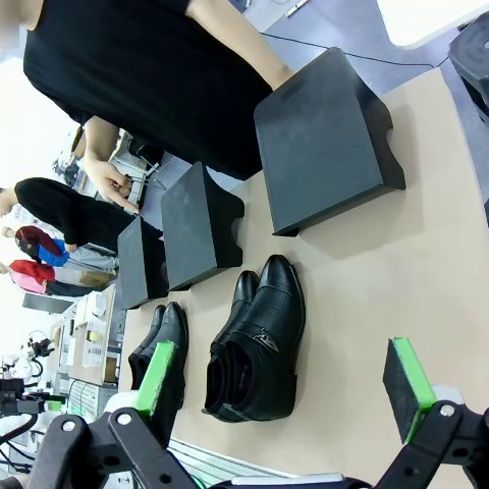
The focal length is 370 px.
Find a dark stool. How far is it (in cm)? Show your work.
Position in the image: (200, 211)
Edges: (198, 163), (209, 275)
Size in the image = sqrt((209 - 198)**2 + (275 - 163)**2) = 113 px
Actual size ~ 24.8 cm
Depth = focal length * actual size / size in the image = 370 * 24.8 / 113 = 81.2 cm
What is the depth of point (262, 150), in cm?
63.1
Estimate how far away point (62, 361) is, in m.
2.742
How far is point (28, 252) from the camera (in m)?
3.944
